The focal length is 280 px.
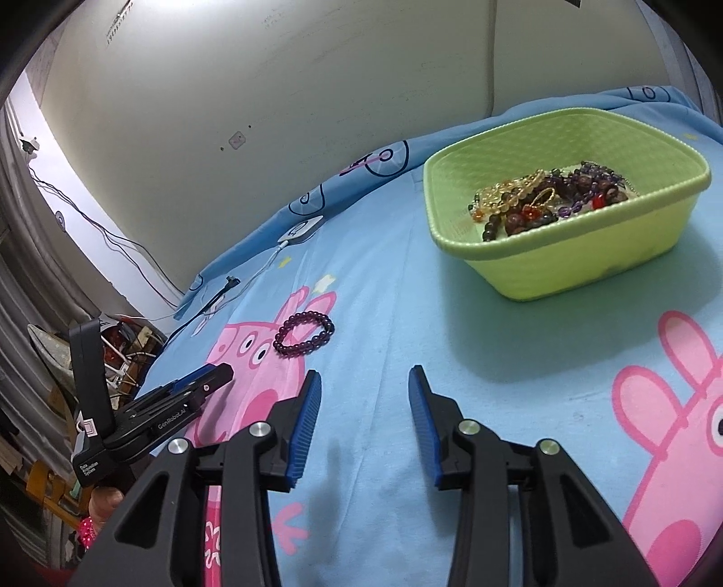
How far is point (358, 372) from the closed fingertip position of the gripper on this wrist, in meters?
0.034

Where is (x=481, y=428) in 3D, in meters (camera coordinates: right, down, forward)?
(0.036, 0.037, 0.075)

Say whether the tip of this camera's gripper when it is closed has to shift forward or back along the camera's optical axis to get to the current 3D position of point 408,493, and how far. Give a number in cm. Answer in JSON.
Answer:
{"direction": "back", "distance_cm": 3.2}

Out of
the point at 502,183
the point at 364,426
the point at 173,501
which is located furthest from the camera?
the point at 502,183

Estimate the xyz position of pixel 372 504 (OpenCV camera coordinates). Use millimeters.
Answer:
(3, 86, 101)

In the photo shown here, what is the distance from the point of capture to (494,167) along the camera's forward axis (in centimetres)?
19.7

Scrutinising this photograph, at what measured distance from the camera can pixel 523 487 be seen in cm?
6.0

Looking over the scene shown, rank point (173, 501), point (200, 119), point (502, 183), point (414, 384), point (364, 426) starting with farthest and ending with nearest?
point (200, 119), point (502, 183), point (364, 426), point (414, 384), point (173, 501)

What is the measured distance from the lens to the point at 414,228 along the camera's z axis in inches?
9.57

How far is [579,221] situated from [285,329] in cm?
23.2

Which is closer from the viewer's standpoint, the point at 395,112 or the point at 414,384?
the point at 414,384

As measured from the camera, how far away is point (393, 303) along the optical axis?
18.9 centimetres

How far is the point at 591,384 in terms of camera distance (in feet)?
0.267

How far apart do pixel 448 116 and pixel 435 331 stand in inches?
12.50

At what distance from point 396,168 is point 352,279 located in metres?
0.194

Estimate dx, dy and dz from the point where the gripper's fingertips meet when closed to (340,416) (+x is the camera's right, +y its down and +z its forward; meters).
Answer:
(-0.015, 0.023, 0.018)

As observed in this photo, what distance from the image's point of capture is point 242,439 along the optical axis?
0.229ft

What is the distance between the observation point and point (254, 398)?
20.7cm

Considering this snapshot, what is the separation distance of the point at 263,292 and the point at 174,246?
0.458 m

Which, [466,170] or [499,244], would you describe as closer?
[499,244]

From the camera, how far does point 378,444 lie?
4.80 inches

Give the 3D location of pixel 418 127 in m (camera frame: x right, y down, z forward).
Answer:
(0.075, -0.251, 0.319)

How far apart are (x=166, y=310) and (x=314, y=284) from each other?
701mm

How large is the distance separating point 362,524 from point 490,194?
0.239 metres

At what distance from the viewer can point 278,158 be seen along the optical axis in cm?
39.2

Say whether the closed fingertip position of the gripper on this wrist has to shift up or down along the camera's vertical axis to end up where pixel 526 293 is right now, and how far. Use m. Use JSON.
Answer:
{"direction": "up", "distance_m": 0.044}

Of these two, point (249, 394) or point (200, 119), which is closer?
point (249, 394)
